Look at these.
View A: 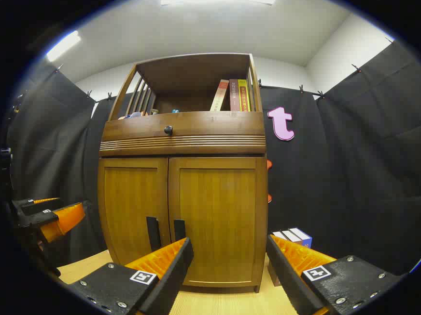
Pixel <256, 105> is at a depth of fifty centimetres.
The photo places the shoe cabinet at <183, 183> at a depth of forty-three centimetres.
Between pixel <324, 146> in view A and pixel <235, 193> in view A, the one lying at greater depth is pixel <324, 146> in view A.
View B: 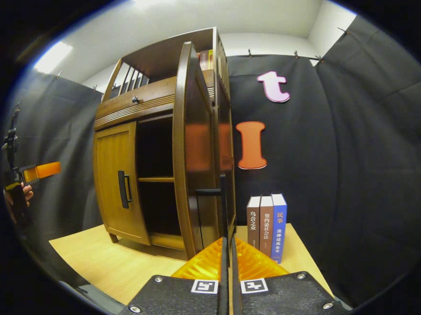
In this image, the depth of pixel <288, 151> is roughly eighty centimetres.
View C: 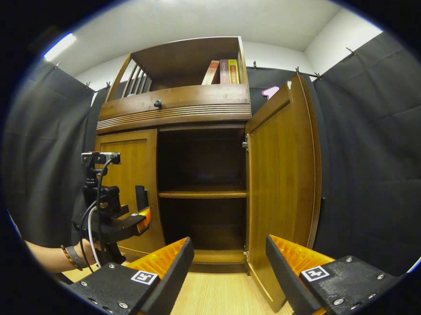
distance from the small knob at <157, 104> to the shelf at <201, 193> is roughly thirty-five centimetres
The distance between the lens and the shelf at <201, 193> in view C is forty-four centimetres.
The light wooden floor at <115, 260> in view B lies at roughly forty-one centimetres from the camera.
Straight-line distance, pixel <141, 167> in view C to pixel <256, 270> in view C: forty-nine centimetres.
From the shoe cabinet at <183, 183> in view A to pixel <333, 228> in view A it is one hundred eight centimetres.
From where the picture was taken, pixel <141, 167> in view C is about forty-six centimetres away.
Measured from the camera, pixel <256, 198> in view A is forty centimetres away.
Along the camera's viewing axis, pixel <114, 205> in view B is fifty-two centimetres out.
